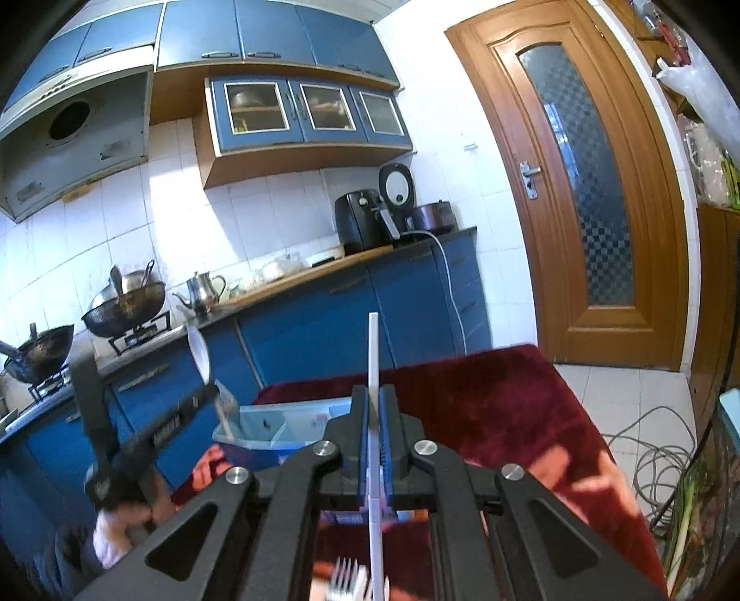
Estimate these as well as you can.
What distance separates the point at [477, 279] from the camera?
4.7ft

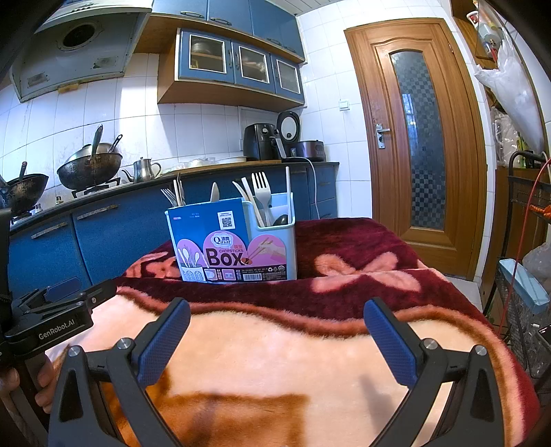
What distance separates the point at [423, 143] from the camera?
3.3ft

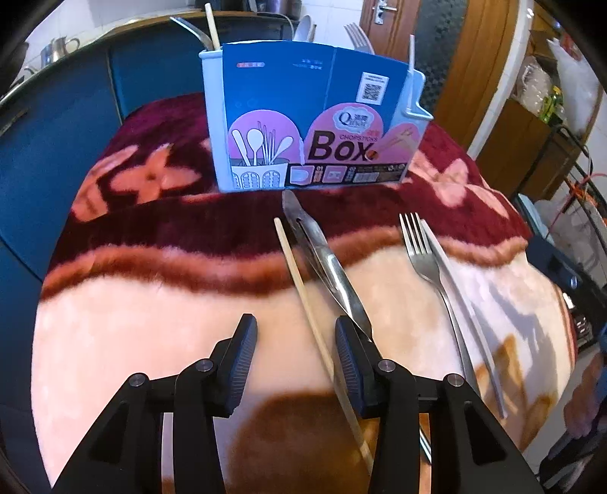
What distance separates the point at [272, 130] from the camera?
0.5ft

